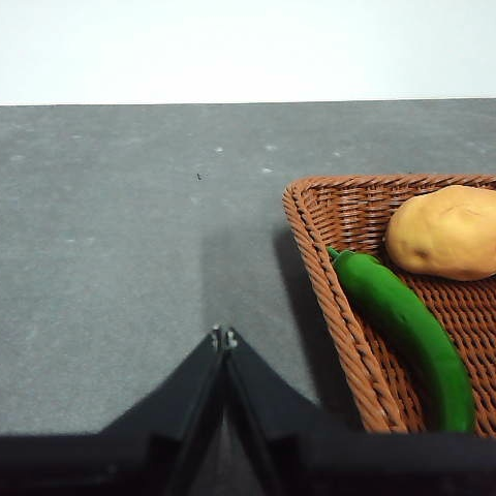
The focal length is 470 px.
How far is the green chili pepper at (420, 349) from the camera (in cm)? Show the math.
Actual size ≈ 12.2 cm
Endpoints: (355, 253), (472, 425)
Size in the image = √((472 - 355)² + (425 - 253)²) = 208 px
Distance from the camera = focal length × actual size / size in the image = 470 × 12.2 / 208 = 27.6 cm
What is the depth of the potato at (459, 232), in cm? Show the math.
Actual size ≈ 6.2 cm
Endpoints: (454, 278), (466, 187)
Size in the image = √((466 - 454)² + (278 - 187)²) = 92 px
Distance from the camera = focal length × actual size / size in the image = 470 × 6.2 / 92 = 31.7 cm
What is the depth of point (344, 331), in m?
0.219
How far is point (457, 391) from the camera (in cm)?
22.6
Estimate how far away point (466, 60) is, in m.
0.755
